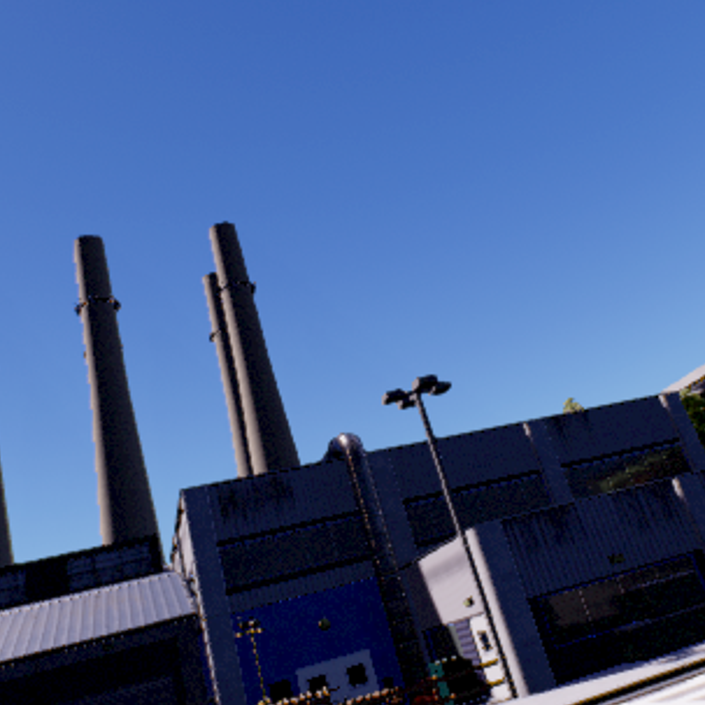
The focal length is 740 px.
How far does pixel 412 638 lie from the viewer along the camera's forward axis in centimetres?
2890

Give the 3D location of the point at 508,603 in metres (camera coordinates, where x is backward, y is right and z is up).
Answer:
(-23.14, 4.75, -7.68)

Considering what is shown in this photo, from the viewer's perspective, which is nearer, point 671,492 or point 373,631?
point 671,492

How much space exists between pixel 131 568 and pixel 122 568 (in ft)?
1.51

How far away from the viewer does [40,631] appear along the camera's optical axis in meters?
30.2

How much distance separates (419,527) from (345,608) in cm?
473

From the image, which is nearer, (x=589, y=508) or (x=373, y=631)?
(x=589, y=508)

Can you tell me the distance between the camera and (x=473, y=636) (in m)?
25.7

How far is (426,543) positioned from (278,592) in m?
6.62

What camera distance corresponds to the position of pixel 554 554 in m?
24.4

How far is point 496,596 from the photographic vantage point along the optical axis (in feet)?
76.0

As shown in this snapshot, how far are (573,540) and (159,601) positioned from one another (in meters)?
17.5

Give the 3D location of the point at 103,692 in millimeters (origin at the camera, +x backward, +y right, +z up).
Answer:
(-33072, -10925, -14867)

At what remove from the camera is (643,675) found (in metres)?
19.3

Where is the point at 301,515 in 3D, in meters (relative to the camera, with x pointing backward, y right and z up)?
(-31.09, -2.14, -6.74)

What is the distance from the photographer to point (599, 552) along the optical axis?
977 inches

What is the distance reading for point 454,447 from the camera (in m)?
34.1

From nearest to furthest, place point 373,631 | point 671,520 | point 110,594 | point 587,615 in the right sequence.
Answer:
point 587,615 < point 671,520 < point 373,631 < point 110,594

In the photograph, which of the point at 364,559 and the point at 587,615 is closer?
the point at 587,615

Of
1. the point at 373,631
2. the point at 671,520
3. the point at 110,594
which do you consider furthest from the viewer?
the point at 110,594

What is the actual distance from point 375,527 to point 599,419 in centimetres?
1324

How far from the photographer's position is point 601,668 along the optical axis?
76.1 feet

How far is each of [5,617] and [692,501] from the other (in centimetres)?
2846
